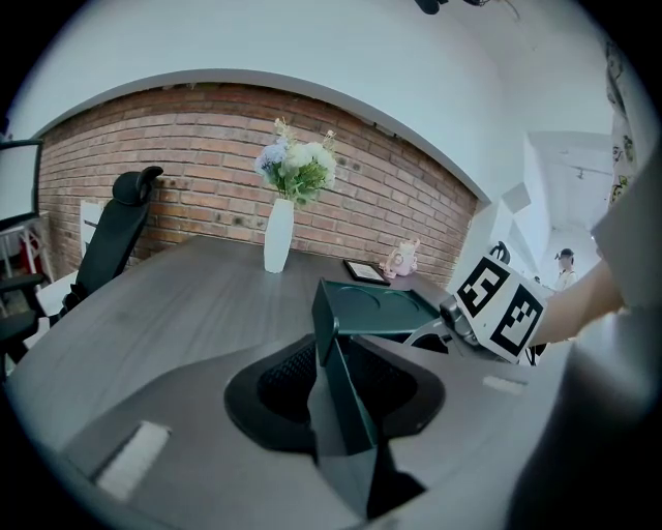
Q1. which one is more distant pixel (x=254, y=270) or pixel (x=204, y=312)
A1. pixel (x=254, y=270)

Q2. Next: depth of pixel (x=245, y=150) minus depth of pixel (x=454, y=365). Give it in centimetres.
A2. 45.5

Q3. Say which is nearer to the lens: pixel (x=209, y=320) or pixel (x=237, y=227).
A3. pixel (x=209, y=320)

Q4. Camera-to-pixel (x=226, y=247) range, in centimetres?
A4. 51.7

Q5. Could you tell me how far apart pixel (x=226, y=247) and pixel (x=237, y=227) really are, in centimetres?
A5. 12.9

Q6. Please give distance of pixel (x=454, y=365) from pixel (x=245, y=150). Give it in centimetres.
A6. 78.6

